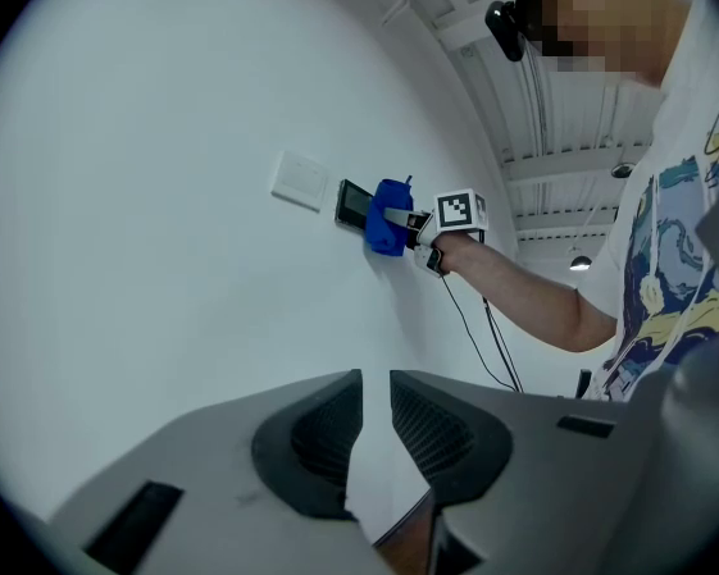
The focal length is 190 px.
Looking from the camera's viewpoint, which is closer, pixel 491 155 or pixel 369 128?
pixel 369 128

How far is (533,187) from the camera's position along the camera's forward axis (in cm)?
210.9

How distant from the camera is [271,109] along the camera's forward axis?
0.24 m

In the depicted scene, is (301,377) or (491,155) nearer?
(301,377)

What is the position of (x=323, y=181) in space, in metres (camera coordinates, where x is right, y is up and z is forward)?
(-0.068, 0.193, 0.321)

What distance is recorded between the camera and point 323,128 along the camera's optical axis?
1.043 ft

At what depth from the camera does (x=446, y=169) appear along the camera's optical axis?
72.9 centimetres

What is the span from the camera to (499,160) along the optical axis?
6.055 feet

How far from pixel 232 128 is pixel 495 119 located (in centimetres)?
243.3

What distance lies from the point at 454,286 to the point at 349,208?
0.56m

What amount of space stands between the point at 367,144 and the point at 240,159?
0.30 m

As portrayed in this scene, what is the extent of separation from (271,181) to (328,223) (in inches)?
4.88

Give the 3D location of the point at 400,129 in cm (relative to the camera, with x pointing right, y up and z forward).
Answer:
(12.3, 49.7, 49.1)

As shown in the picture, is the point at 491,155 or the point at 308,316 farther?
the point at 491,155

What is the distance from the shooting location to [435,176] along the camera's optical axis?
64.1 cm

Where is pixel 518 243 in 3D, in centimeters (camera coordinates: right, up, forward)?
(376.3, 100.0, 367.7)

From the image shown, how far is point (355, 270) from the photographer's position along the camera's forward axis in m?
0.39

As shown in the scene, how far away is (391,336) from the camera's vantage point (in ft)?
1.54

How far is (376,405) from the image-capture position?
1.424 feet

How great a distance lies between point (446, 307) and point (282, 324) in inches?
23.40

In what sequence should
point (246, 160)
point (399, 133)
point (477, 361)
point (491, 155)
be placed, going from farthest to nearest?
point (491, 155) > point (477, 361) > point (399, 133) > point (246, 160)

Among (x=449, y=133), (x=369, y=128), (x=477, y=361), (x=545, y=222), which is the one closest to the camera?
(x=369, y=128)

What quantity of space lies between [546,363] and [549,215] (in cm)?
279.9
